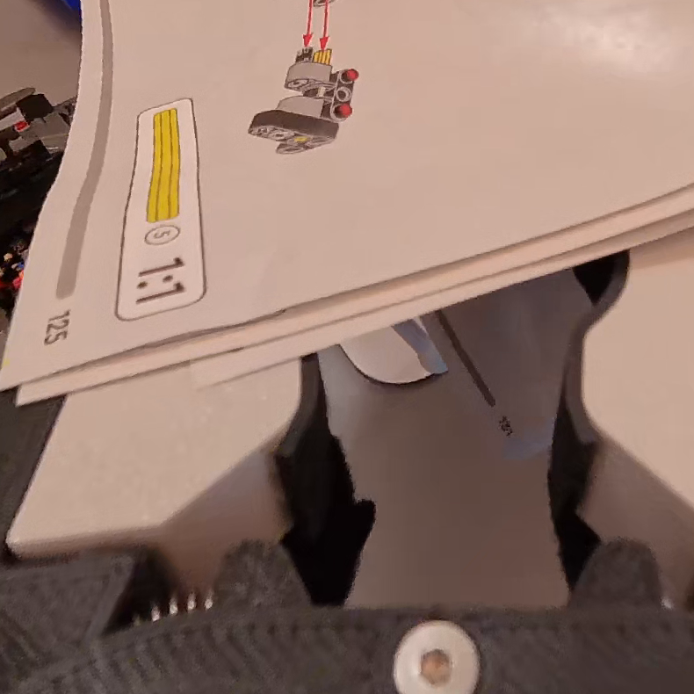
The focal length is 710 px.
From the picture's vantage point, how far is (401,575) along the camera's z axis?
31.1 cm

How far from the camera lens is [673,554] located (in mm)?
69

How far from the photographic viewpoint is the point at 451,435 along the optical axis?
32.9 cm

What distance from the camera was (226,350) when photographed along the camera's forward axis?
3.30 inches

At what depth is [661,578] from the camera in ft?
0.206

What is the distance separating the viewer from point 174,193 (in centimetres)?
10.7

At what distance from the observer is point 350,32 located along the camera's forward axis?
12.3cm

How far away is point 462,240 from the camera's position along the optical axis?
0.091 metres
